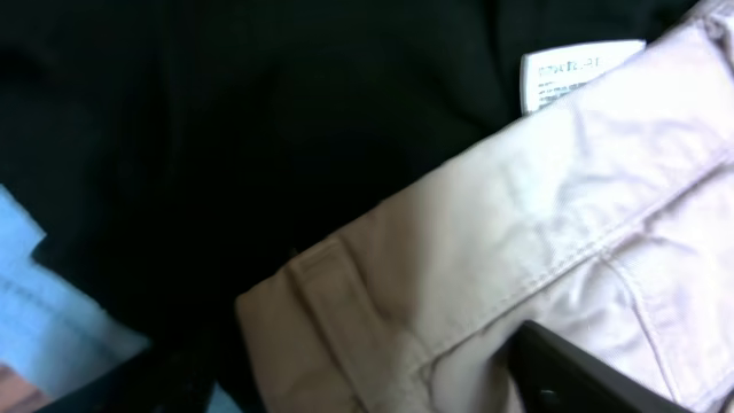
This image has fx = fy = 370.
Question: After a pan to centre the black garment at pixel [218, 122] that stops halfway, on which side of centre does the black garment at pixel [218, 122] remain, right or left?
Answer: left

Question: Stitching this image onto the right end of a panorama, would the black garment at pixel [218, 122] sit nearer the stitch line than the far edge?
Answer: yes

